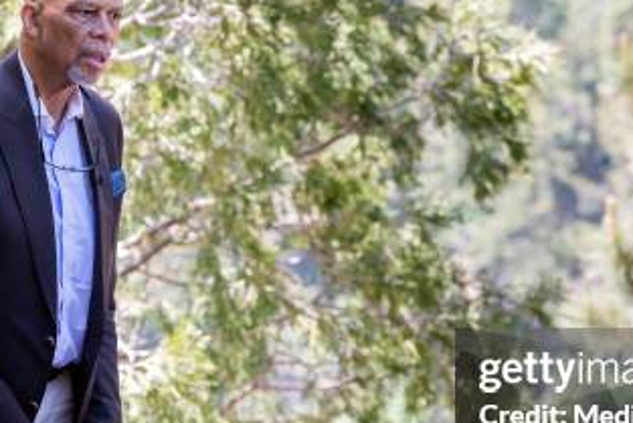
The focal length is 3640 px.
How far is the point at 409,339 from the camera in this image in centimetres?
1598

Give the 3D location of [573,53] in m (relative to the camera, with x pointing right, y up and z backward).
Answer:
(4.91, 3.01, -69.49)

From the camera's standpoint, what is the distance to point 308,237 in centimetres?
1608

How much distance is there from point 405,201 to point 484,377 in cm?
619

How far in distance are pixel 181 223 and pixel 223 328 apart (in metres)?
0.53

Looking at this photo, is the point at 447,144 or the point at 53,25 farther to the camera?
the point at 447,144

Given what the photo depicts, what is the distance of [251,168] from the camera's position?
14.7 m

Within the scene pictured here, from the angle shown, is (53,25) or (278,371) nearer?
(53,25)

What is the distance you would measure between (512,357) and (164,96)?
6.10 ft

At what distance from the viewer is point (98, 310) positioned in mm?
6264

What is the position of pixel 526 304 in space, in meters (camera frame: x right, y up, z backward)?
(0.95, -0.42, -16.47)

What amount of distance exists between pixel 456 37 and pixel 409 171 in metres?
0.63

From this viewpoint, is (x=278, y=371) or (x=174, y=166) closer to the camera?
(x=174, y=166)

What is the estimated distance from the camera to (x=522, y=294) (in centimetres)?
1661

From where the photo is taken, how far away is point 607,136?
49.2m

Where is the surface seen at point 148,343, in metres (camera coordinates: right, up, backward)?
(-0.75, -0.59, -16.32)

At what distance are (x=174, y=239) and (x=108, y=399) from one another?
31.3 ft

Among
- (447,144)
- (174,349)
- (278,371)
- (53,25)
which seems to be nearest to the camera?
(53,25)

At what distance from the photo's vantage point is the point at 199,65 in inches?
584

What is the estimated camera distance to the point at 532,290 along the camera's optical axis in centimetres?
1655

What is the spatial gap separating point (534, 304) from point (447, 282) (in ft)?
1.39

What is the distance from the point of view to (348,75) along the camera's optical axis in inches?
596

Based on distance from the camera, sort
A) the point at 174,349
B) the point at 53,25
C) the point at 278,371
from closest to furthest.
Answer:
the point at 53,25
the point at 174,349
the point at 278,371
